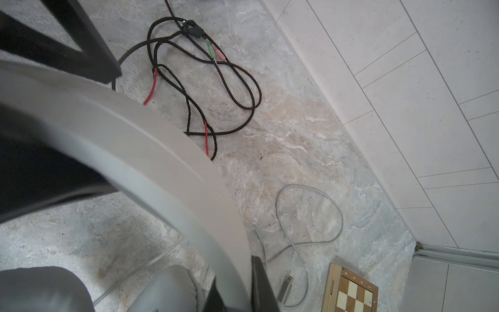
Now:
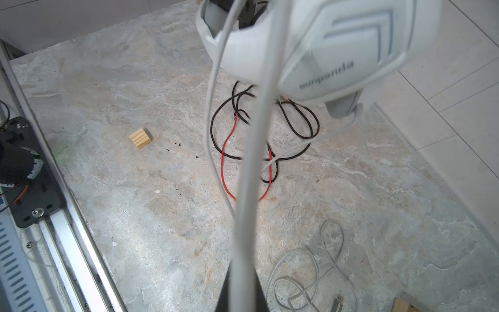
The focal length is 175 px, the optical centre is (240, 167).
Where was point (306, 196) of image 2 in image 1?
[250, 175]
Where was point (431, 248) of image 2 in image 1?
[354, 211]
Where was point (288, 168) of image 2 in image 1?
[229, 144]
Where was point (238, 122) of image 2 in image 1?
[160, 82]
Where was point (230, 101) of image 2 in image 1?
[144, 49]
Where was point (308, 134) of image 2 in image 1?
[250, 104]
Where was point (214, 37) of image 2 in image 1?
out of view
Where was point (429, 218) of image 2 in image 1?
[352, 186]
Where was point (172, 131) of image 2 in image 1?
hidden
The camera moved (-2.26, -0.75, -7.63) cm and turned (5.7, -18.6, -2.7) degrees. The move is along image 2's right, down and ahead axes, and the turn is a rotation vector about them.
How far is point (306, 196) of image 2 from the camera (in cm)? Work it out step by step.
In image 1: (250, 175)
Lens distortion: small
With the camera's turn undone = (250, 175) rotated by (-5.7, 18.6, 2.7) degrees = (310, 196)
Disparity in x = 310 - 306 = 4 px, too small to triangulate
Estimated depth: about 39.2 cm
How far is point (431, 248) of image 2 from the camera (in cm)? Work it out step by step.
In image 1: (354, 211)
Lens distortion: small, but non-square pixels can throw off triangulation
Estimated depth: about 39.7 cm
